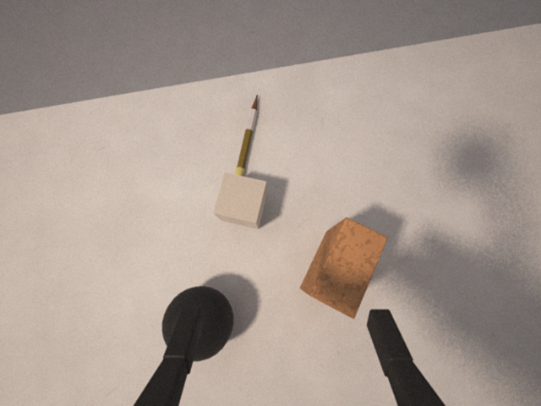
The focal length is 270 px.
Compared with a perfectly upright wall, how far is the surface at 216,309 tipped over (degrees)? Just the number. 39
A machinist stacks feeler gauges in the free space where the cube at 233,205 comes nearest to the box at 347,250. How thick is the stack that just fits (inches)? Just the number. 2.4
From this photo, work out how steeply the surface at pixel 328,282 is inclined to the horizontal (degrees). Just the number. 0
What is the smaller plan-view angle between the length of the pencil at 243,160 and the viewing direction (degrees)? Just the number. 13
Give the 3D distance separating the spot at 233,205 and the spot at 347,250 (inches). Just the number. 4.0
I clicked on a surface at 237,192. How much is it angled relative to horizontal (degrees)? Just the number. 0
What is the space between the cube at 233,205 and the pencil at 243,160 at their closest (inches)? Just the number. 0.4
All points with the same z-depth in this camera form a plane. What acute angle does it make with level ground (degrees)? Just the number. 14
